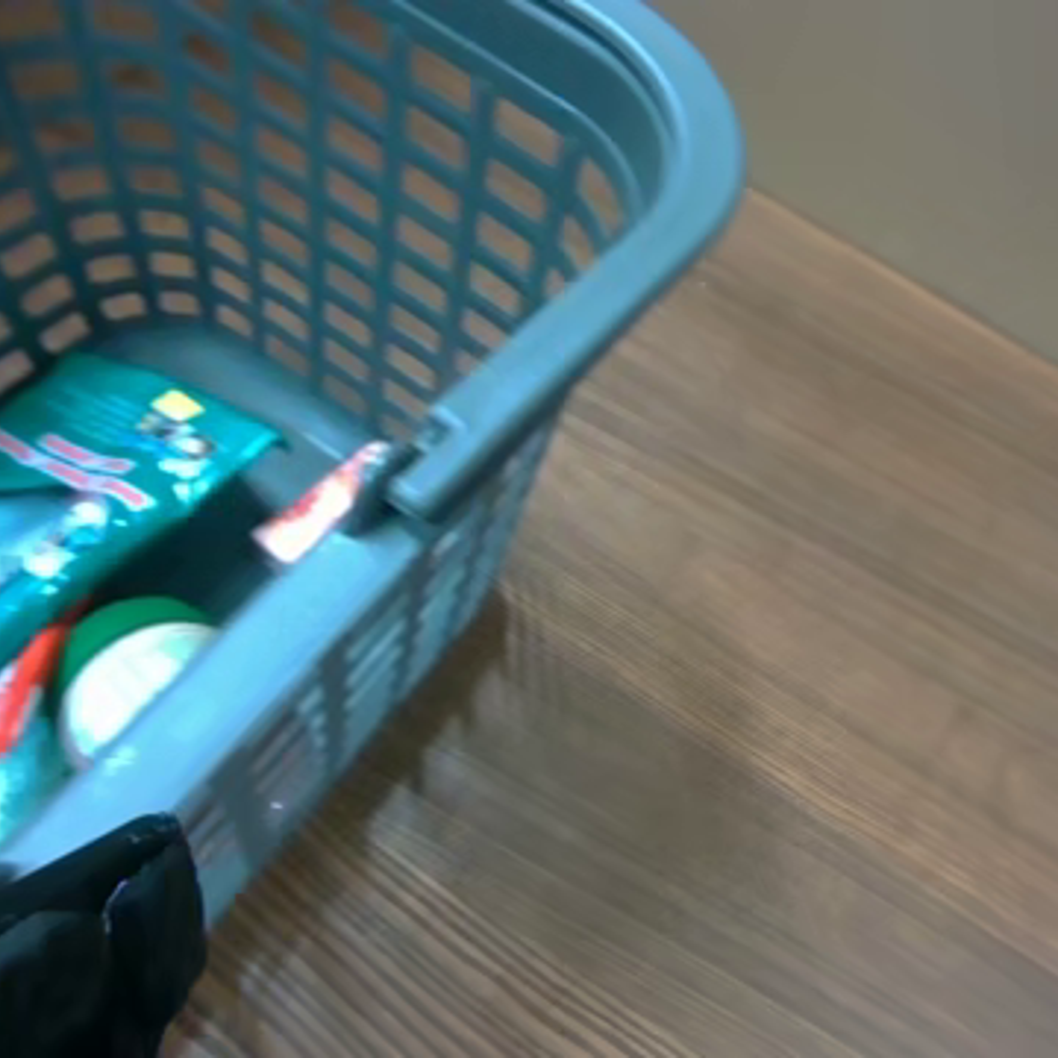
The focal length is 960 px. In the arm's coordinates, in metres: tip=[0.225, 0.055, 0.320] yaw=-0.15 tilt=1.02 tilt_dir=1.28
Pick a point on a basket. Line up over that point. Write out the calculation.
Basket: pixel (395, 186)
Spot straight below the gripper: (462, 1042)
Error right in the picture ≈ -0.065 m
Error up in the picture ≈ 0.262 m
Picture right, in the arm's axes = (cos(yaw), sin(yaw)) = (cos(-0.15), sin(-0.15)) = (0.989, -0.149)
Picture up, in the arm's axes = (-sin(yaw), cos(yaw)) = (0.149, 0.989)
Move = error right × picture right + error up × picture up = -0.065 × (0.989, -0.149) + 0.262 × (0.149, 0.989) = (-0.025, 0.269) m
New position = tip + move = (0.225, 0.055) + (-0.025, 0.269) = (0.200, 0.324) m
Distance to move = √((-0.025)² + 0.269²) = 0.270 m
Lined up already (within 0.02 m)? 0.270 ≥ 0.02, so no
